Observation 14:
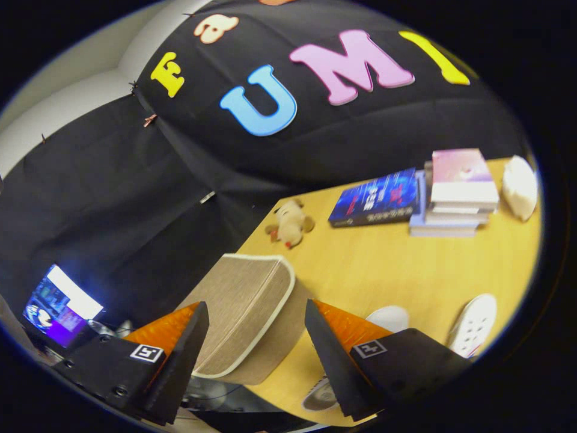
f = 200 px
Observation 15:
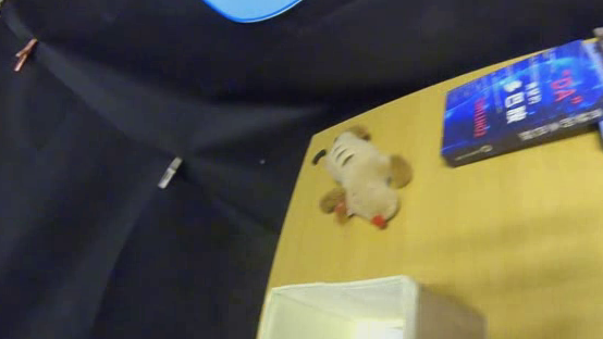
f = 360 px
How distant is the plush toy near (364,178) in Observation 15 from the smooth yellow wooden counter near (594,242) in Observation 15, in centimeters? Approximately 36.2 centimeters
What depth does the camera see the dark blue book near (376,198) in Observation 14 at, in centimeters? Approximately 52.6 centimeters
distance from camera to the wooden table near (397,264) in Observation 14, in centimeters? Approximately 37.9 centimeters
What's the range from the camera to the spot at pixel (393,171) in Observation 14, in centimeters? Approximately 69.1 centimeters
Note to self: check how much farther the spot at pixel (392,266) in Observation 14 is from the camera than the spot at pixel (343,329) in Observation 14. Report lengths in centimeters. Approximately 28.6 centimeters
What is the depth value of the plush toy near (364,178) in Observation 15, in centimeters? Approximately 56.8 centimeters
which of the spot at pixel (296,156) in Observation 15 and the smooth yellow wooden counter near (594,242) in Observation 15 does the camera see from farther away The spot at pixel (296,156) in Observation 15
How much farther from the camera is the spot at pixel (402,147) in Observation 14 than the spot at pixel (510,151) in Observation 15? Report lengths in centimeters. 14.9 centimeters
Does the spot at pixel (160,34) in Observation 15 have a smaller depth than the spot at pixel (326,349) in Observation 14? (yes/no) No
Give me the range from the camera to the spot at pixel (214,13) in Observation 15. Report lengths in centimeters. Approximately 74.0 centimeters
